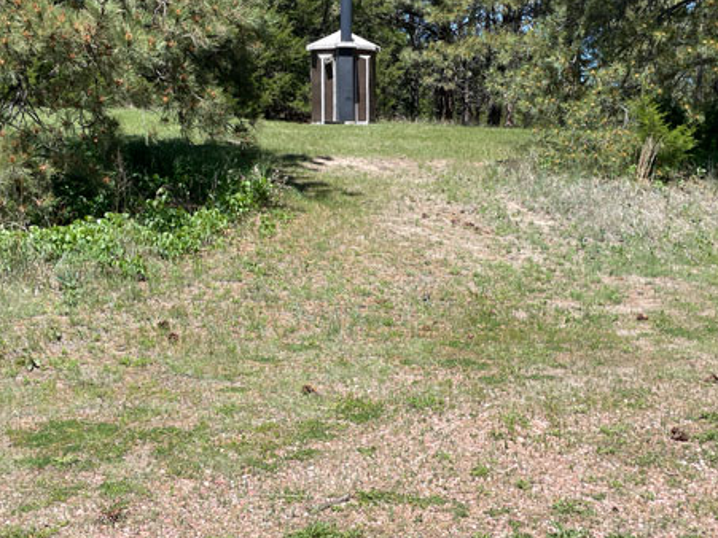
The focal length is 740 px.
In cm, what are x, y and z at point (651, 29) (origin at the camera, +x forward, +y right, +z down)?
(1128, 452, -370)

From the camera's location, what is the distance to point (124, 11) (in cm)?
700

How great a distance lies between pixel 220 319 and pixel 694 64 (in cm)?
863

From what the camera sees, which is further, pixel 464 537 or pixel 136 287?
pixel 136 287

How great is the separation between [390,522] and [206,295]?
12.3 feet

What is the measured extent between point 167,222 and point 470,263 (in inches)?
128

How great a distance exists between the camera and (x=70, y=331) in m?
5.50

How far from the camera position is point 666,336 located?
5873 mm

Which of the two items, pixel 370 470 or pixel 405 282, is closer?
pixel 370 470

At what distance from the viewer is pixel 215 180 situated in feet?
29.1

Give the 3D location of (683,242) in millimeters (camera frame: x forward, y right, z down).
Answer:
(9184, 4101, -331)

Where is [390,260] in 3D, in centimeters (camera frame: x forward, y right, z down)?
(779, 34, -9)

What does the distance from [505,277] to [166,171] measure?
15.0 feet

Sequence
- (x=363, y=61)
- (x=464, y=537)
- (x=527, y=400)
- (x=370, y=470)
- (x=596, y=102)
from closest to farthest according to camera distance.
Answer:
(x=464, y=537)
(x=370, y=470)
(x=527, y=400)
(x=596, y=102)
(x=363, y=61)

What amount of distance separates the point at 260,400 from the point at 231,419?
308 millimetres

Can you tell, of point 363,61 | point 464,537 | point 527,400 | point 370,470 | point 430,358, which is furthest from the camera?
point 363,61

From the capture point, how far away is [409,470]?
358 centimetres

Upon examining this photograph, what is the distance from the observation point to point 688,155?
478 inches

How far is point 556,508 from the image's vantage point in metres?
3.20

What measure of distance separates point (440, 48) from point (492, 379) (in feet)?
81.1

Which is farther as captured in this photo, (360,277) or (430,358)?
(360,277)

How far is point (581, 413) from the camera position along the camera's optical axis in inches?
168

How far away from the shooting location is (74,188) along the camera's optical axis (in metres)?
8.32
